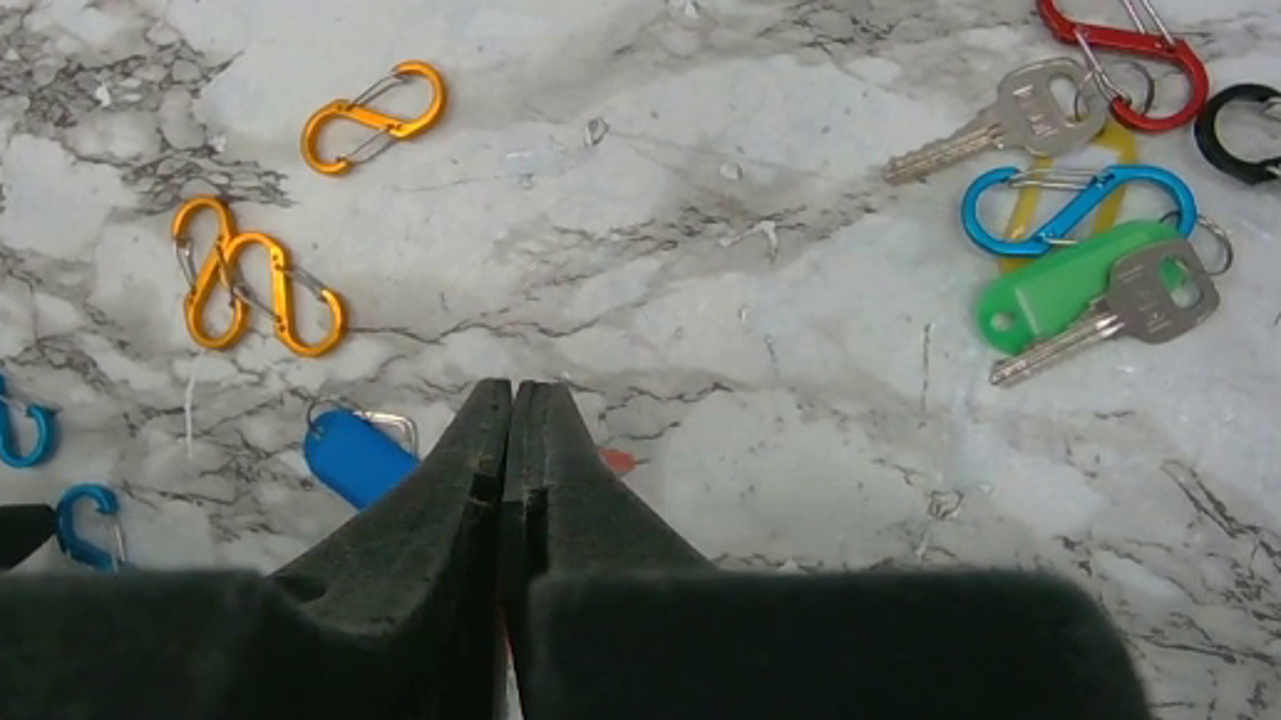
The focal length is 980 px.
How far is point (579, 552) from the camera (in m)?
0.081
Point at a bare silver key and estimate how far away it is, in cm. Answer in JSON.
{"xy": [1024, 117], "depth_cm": 24.5}
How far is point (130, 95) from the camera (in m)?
0.342
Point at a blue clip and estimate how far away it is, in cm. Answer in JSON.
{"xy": [1096, 187], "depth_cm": 23.4}
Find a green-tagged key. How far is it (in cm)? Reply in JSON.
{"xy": [1031, 304], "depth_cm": 23.5}
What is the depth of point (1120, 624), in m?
0.226
